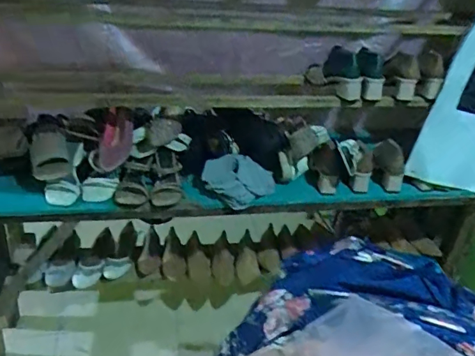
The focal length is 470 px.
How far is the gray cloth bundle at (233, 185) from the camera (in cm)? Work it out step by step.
Edge pixels: (201, 180), (274, 180)
Real size ≈ 20.0 cm
Apparent size = 274 − 201 = 73 px
Depth = focal length × real size ÷ apparent size = 470 × 20.0 ÷ 73 = 128.8 cm
